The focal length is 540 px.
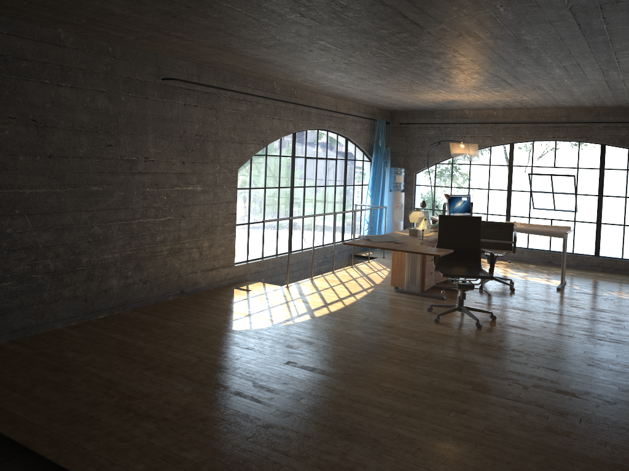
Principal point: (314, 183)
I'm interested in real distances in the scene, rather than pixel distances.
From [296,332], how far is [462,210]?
384 centimetres

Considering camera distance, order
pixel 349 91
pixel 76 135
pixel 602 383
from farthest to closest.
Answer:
pixel 349 91 > pixel 76 135 > pixel 602 383

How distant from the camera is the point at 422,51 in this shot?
188 inches

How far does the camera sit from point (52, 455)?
2.68m

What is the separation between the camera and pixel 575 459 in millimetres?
2831

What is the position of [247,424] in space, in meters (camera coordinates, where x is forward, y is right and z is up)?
(3.07, -0.38, -1.37)

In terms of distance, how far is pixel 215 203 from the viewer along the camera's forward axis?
621cm

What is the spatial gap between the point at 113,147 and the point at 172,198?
0.89m

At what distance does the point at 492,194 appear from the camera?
907 inches

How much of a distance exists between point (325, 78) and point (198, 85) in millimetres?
1523

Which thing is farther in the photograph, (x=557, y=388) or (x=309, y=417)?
(x=557, y=388)

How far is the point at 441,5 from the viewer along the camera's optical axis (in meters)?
3.40

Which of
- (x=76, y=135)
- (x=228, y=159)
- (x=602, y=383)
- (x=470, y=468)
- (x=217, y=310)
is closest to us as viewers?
(x=470, y=468)

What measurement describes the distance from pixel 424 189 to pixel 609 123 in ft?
60.4

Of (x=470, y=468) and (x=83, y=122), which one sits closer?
(x=470, y=468)

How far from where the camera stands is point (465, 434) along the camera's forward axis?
305 centimetres

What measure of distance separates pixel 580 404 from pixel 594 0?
2.53 metres

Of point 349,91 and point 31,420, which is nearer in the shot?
point 31,420

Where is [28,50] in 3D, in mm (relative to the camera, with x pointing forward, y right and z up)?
(4275, -2255, 1045)

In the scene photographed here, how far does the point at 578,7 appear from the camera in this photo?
11.0 ft

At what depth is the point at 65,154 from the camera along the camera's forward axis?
181 inches

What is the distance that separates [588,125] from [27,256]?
784 centimetres

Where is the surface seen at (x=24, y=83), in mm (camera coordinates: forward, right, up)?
(4265, -2278, 782)
